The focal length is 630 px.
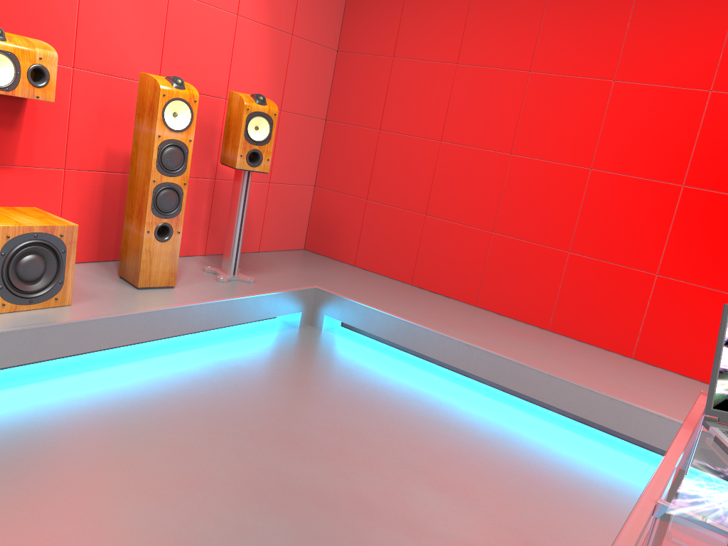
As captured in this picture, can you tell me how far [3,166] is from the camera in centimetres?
295

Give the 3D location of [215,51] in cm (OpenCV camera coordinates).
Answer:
(-88, -132, 375)

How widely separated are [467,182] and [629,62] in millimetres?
1158

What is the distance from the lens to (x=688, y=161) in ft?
11.0

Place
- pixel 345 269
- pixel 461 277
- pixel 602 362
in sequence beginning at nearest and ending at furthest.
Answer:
pixel 602 362, pixel 461 277, pixel 345 269

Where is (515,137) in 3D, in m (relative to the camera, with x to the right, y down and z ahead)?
(0.94, -0.84, 3.90)

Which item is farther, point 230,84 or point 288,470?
point 230,84

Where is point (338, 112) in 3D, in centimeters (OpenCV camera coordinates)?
(-19, -118, 466)

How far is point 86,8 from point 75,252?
4.13 feet

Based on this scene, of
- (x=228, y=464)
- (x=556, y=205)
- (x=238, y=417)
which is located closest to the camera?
(x=228, y=464)

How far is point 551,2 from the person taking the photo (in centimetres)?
372

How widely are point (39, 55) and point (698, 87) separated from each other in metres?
3.22

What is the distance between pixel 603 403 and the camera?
9.60ft

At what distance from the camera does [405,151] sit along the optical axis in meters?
4.35

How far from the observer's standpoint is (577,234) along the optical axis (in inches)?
147

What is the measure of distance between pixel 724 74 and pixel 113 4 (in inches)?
123

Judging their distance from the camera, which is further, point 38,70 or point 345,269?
point 345,269

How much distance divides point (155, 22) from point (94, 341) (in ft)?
5.83

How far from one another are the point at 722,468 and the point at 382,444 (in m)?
1.49

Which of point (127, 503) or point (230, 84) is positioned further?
point (230, 84)

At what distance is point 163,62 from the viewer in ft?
11.4

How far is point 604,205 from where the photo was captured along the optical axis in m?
3.63

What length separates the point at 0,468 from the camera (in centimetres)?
195
